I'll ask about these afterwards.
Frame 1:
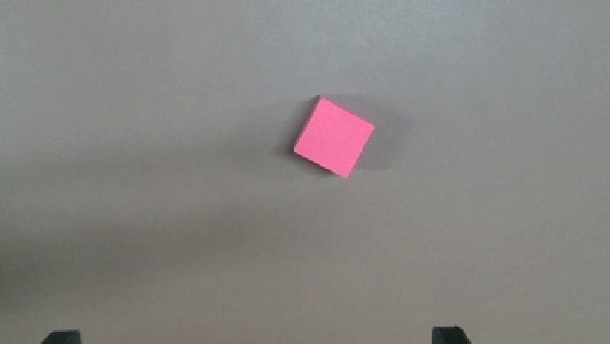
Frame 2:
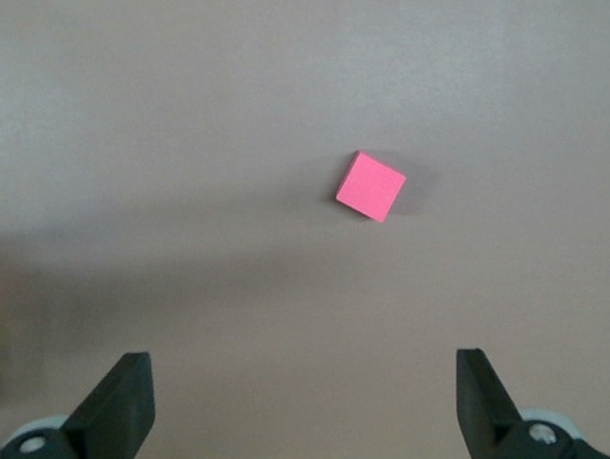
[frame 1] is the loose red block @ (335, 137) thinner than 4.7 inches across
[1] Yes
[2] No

[1]

